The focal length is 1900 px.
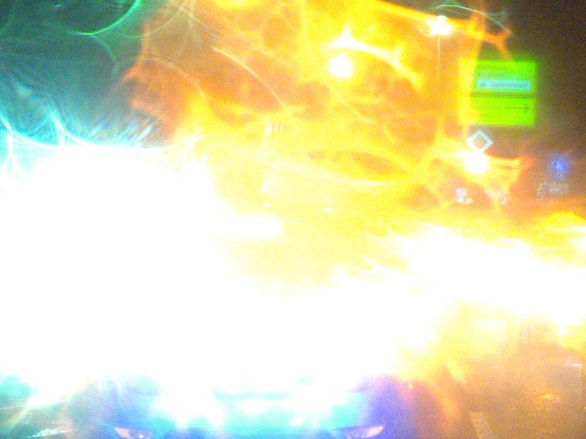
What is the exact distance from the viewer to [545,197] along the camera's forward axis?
5538 cm

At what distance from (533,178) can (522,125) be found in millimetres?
1593

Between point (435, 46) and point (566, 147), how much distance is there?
6043mm

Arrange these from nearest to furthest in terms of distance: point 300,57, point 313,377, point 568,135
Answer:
point 313,377 → point 300,57 → point 568,135

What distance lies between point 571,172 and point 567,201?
81 centimetres

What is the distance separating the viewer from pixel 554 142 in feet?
181

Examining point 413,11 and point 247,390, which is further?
point 413,11

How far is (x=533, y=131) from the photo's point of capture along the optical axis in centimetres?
5533

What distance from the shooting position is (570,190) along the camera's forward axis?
51333mm

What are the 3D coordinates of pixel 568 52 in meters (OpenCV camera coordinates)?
(8.02, -4.84, 55.10)

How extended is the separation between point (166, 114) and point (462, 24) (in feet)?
88.6

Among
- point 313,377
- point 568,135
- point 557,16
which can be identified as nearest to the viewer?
point 313,377

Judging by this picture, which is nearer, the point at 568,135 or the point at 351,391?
the point at 351,391

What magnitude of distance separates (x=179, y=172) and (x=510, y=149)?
2722 cm

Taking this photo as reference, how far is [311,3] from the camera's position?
29348mm

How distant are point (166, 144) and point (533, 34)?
2759cm

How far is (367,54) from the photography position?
5552cm

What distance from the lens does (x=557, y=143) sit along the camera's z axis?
5525 cm

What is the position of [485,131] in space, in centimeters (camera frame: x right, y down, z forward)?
(563, -257, 5542)

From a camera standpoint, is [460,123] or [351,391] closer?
[351,391]

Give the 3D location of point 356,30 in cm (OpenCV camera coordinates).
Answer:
(184, -549, 5553)

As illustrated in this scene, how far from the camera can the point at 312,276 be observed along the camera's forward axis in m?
9.65

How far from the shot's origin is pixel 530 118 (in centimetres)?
5531
